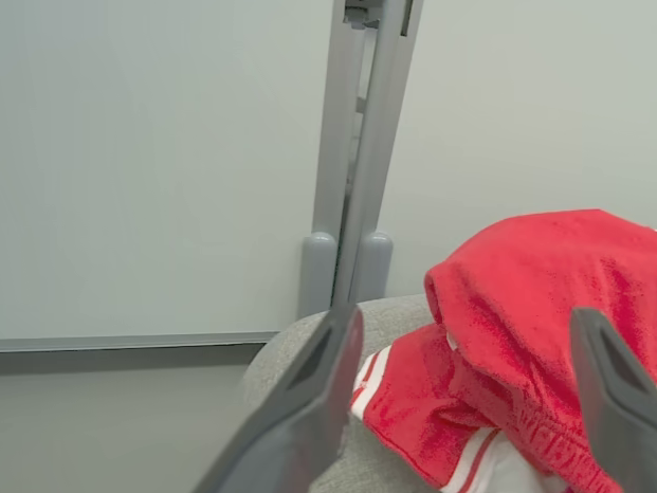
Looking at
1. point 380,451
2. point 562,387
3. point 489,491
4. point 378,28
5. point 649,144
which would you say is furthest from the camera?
point 649,144

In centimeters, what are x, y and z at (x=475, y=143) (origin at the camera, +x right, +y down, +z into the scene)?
(17.7, -12.6, 62.4)

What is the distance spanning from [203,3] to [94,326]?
410mm

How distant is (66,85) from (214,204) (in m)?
0.171

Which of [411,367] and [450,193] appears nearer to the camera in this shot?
[411,367]

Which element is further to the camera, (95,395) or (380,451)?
(95,395)

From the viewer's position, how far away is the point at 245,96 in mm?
583

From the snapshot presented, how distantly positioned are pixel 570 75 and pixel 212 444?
638 mm

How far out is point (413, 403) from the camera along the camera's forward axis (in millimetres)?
222

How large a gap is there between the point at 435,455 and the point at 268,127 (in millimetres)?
453

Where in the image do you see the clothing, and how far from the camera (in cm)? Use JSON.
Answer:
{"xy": [530, 280], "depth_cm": 20.9}

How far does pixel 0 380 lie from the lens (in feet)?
2.512

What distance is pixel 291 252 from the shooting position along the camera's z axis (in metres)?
0.685

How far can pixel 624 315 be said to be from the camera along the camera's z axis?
0.201 meters

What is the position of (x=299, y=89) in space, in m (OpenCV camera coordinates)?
(-0.025, -0.161, 0.582)

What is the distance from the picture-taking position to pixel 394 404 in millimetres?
224

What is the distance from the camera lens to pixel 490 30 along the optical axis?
21.92 inches

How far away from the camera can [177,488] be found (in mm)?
638
